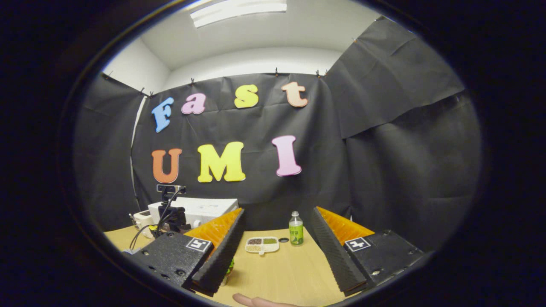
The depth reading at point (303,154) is 911 mm.
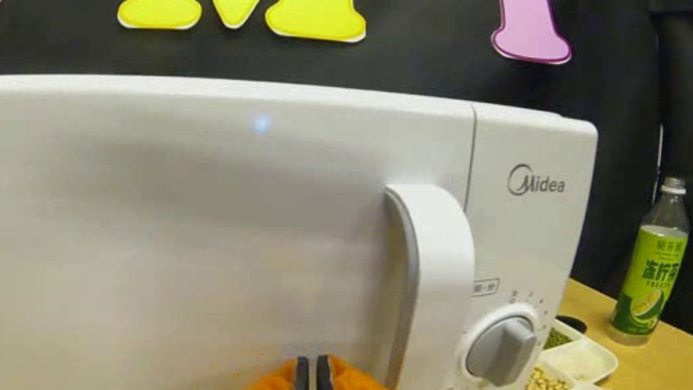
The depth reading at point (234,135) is 119 mm.
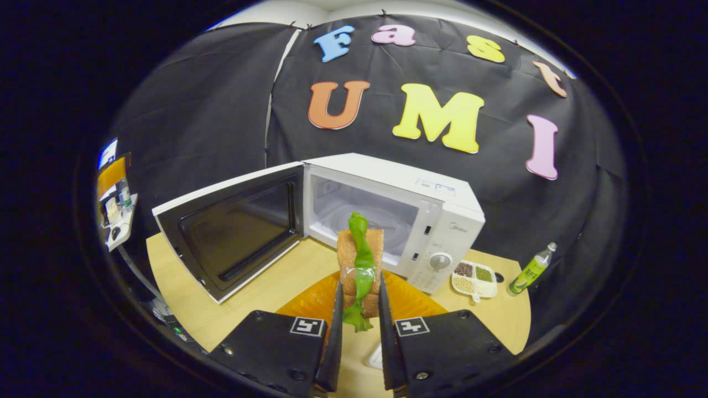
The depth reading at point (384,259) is 423 mm.
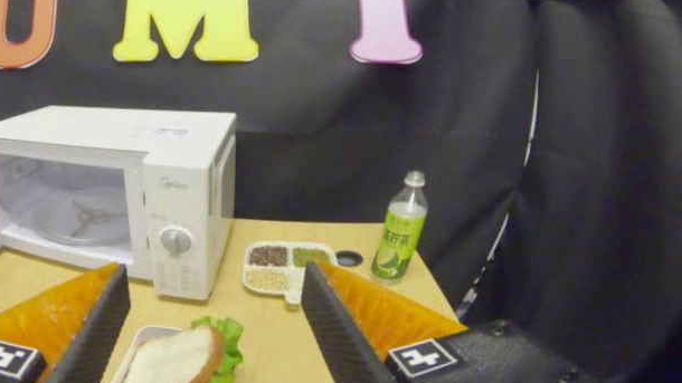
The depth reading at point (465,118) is 861 mm.
